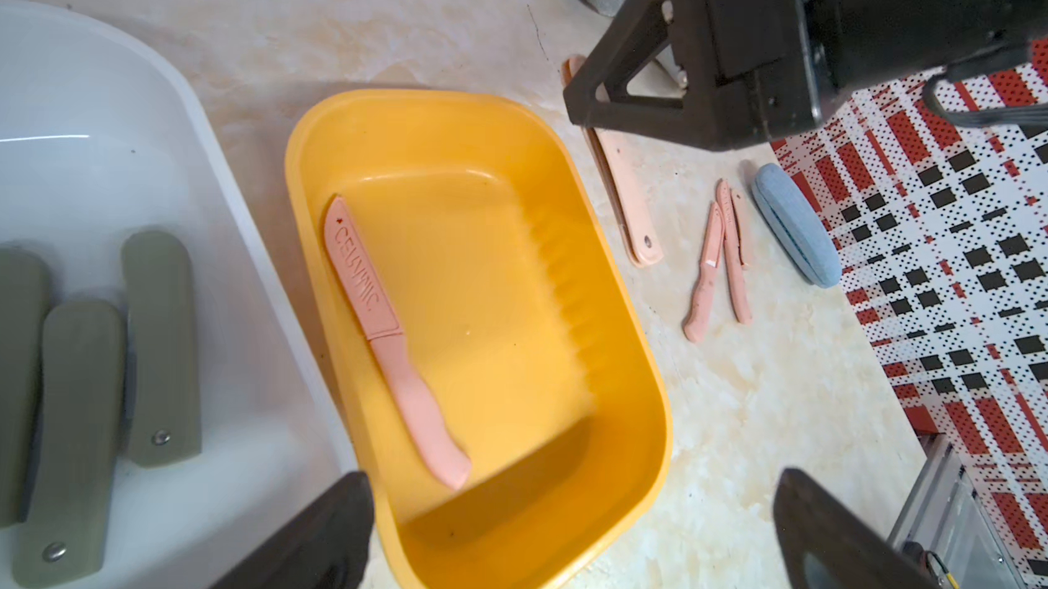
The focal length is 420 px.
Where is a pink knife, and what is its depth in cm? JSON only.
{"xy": [447, 462], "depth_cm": 22.8}
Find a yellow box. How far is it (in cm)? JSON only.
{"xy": [451, 173], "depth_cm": 30.2}
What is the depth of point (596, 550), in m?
0.197
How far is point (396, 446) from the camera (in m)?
0.223
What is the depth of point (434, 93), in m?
0.246
